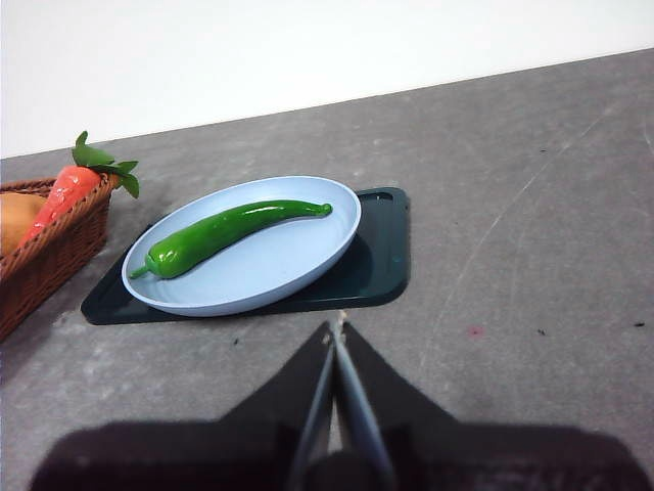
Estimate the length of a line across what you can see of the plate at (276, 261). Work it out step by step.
Real size ≈ 18.8 cm
Edge pixels: (125, 285), (360, 211)
Size in the image = sqrt((360 - 125)^2 + (285 - 211)^2) = 246 px
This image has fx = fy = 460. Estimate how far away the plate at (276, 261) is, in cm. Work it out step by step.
Depth = focal length * real size / size in the image = 460 * 18.8 / 246 = 35.2 cm
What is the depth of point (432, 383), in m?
0.26
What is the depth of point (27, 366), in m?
0.34
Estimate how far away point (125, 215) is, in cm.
53.0
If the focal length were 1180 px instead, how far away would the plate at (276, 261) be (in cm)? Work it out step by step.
Depth = focal length * real size / size in the image = 1180 * 18.8 / 246 = 90.2 cm
